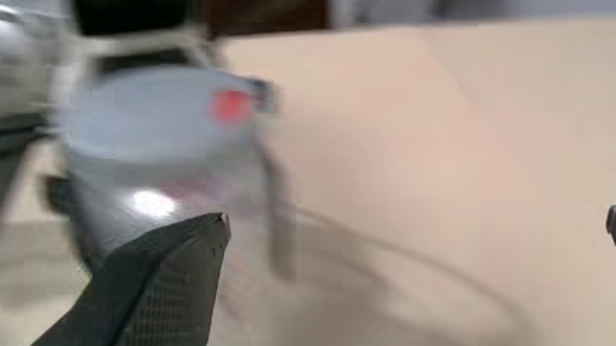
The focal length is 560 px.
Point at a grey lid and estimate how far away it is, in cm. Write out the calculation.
Location: (152, 121)
Edges: (59, 135), (250, 106)
Size in pixels = √((250 - 59)² + (135 - 106)²) = 193 px
Physical size ≈ 4.6 cm
Distance from the camera = focal length · physical size / size in pixels = 560 · 4.6 / 193 = 13.3 cm
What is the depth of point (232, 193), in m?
0.14
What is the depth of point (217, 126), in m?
0.14
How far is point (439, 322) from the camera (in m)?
0.32
